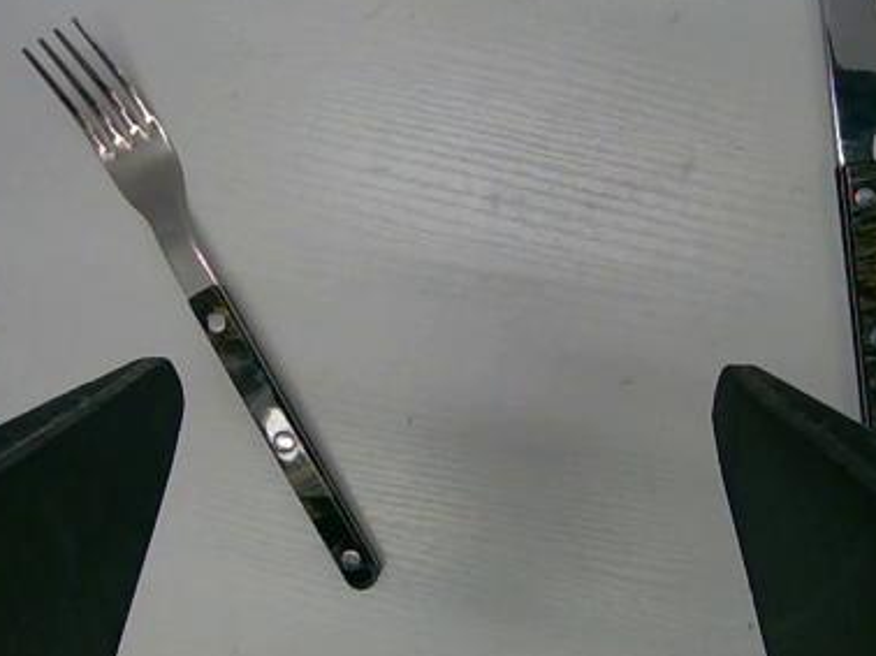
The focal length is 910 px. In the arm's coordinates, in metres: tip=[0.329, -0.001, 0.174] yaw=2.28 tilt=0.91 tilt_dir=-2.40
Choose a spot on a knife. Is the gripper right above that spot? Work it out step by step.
Knife: pixel (860, 172)
Spot straight below the gripper: (485, 340)
Error right in the image ~ 0.121 m
Error up in the image ~ 0.055 m
Image right, in the arm's axes = (cos(yaw), sin(yaw)) = (cos(2.28), sin(2.28)) = (-0.651, 0.759)
Image up, in the arm's axes = (-sin(yaw), cos(yaw)) = (-0.759, -0.651)
Move = error right * image right + error up * image up = 0.121 * (-0.651, 0.759) + 0.055 * (-0.759, -0.651) = (-0.121, 0.056) m
Target = tip + move = (0.329, -0.001) + (-0.121, 0.056) = (0.208, 0.055) m
Distance to move = sqrt((-0.121)**2 + 0.056**2) = 0.133 m
Lined up (within 0.02 m)? 0.133 >= 0.02, so no
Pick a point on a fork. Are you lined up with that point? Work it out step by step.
Fork: pixel (200, 302)
Spot straight below the gripper: (485, 340)
Error right in the image ~ -0.097 m
Error up in the image ~ 0.012 m
Image right, in the arm's axes = (cos(yaw), sin(yaw)) = (cos(2.28), sin(2.28)) = (-0.651, 0.759)
Image up, in the arm's axes = (-sin(yaw), cos(yaw)) = (-0.759, -0.651)
Move = error right * image right + error up * image up = -0.097 * (-0.651, 0.759) + 0.012 * (-0.759, -0.651) = (0.054, -0.081) m
Target = tip + move = (0.329, -0.001) + (0.054, -0.081) = (0.383, -0.082) m
Distance to move = sqrt(0.054**2 + (-0.081)**2) = 0.097 m
Lined up (within 0.02 m)? 0.097 >= 0.02, so no
